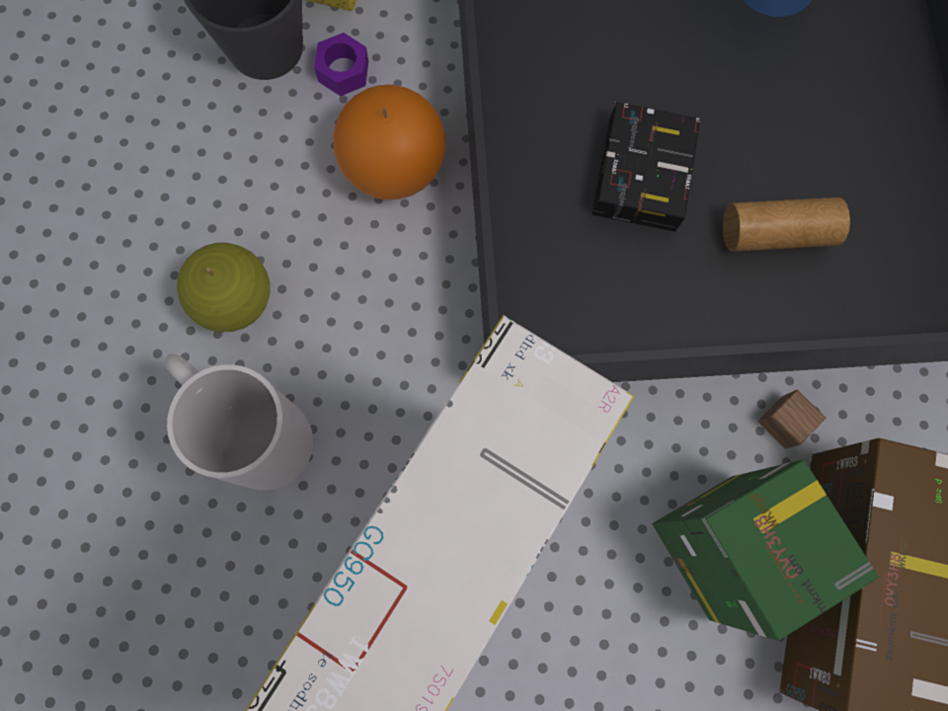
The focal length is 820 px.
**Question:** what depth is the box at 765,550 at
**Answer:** 46.1 centimeters.

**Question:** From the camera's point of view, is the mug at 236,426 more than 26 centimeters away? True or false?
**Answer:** True.

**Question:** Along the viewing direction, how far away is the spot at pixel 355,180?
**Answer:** 59.0 centimeters.

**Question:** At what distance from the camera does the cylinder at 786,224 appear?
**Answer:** 60.0 centimeters.

